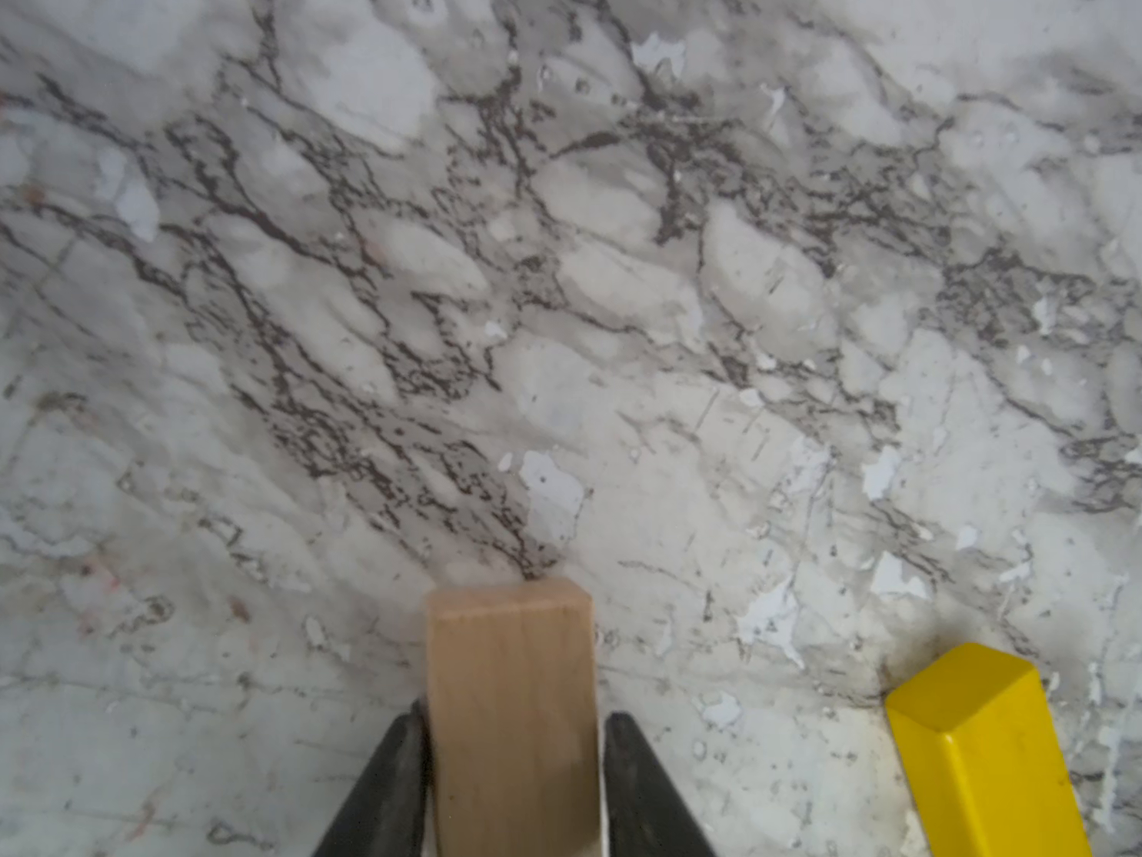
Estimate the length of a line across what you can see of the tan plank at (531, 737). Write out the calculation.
Actual span ≈ 2.7 cm
Endpoints: (432, 742), (597, 735)
Span in the image = √((597 - 432)² + (742 - 735)²) = 165 px
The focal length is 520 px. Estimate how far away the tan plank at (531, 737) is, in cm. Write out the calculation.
Depth = focal length × actual span / span in the image = 520 × 2.7 / 165 = 8.5 cm
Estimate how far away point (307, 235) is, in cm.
9.2
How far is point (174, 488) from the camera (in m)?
0.088
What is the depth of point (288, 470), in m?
0.092
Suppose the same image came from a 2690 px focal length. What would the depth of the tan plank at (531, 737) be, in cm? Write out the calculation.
Depth = focal length × actual span / span in the image = 2690 × 2.7 / 165 = 44.0 cm
